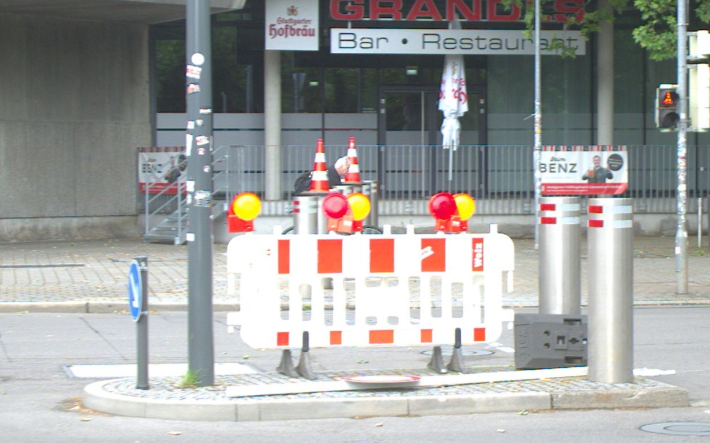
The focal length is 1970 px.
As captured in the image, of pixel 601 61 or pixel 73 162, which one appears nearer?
pixel 73 162

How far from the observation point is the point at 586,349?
14.7m

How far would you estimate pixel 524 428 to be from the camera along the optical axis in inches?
499

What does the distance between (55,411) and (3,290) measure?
13.1 meters

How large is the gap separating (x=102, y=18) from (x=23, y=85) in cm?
240

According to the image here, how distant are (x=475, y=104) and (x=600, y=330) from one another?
91.1 feet

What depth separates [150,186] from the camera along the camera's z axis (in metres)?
43.0

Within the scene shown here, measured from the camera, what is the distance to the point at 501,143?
44.8m

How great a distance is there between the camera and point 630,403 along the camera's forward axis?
13.3 meters

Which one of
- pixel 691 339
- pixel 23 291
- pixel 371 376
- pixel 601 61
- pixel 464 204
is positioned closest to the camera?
pixel 371 376

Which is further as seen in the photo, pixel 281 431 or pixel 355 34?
pixel 355 34

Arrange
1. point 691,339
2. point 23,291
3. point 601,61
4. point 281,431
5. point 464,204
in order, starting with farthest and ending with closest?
point 601,61
point 464,204
point 23,291
point 691,339
point 281,431

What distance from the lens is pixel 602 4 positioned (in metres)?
42.1

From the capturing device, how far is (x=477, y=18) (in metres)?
42.3

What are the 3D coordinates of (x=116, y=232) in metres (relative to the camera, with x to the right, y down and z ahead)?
(-5.14, 0.23, 42.36)

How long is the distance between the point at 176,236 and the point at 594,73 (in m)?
11.4

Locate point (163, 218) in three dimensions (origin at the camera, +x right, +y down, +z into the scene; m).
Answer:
(-4.19, -0.07, 43.03)

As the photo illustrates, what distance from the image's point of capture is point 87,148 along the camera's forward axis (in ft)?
137

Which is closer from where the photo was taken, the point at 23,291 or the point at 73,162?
the point at 23,291

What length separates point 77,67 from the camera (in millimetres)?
41724

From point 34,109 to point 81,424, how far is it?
28.9 metres

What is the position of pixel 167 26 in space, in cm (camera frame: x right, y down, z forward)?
(-413, -428, 4343)

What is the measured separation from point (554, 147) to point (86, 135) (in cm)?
989
